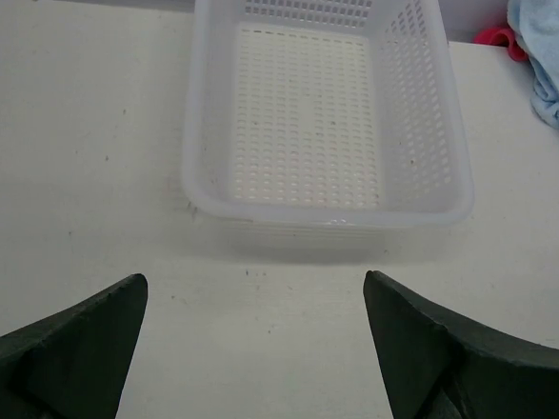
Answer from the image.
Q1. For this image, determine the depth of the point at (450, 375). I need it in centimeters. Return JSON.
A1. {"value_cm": 7.9}

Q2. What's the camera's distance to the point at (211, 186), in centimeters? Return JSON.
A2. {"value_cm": 36.4}

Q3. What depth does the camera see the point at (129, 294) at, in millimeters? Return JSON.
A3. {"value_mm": 127}

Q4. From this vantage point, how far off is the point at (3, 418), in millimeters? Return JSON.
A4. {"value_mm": 67}

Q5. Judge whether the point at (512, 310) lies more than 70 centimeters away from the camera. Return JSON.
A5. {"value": false}

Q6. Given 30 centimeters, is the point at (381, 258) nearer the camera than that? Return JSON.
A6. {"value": false}

